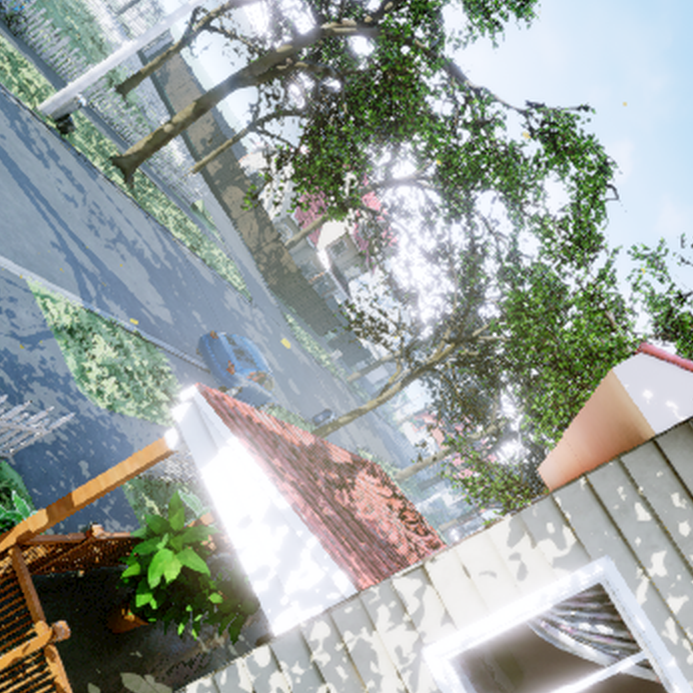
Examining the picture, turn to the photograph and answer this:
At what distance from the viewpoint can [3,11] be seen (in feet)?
62.8

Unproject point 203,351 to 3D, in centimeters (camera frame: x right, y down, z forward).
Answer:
(-406, 25, 1810)

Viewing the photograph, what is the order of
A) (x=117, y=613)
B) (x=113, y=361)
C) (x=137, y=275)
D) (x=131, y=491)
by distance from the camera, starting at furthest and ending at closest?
(x=137, y=275), (x=113, y=361), (x=131, y=491), (x=117, y=613)

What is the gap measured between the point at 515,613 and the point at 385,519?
388 centimetres

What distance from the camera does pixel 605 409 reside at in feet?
15.8

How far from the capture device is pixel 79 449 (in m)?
9.86

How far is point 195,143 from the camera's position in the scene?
151 feet

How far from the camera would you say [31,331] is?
422 inches

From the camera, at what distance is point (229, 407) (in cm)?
529

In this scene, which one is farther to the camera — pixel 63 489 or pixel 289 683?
pixel 63 489

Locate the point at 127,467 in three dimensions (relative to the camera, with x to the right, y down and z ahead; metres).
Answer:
(-1.82, 1.03, 5.19)

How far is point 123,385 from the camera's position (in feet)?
42.0

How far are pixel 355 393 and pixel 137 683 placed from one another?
4861cm

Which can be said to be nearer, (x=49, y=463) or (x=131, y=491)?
(x=49, y=463)

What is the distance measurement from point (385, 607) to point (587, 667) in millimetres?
4087

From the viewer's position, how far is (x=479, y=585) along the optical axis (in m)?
4.20

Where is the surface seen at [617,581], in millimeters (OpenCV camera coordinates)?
(1748, 1538, 4025)

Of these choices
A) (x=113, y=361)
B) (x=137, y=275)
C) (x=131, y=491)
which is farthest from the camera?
(x=137, y=275)

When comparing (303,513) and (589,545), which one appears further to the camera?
(303,513)

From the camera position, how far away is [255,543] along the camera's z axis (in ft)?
15.3

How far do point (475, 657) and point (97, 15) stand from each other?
3953 centimetres

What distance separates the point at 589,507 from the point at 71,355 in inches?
391

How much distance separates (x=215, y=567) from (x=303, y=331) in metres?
33.9
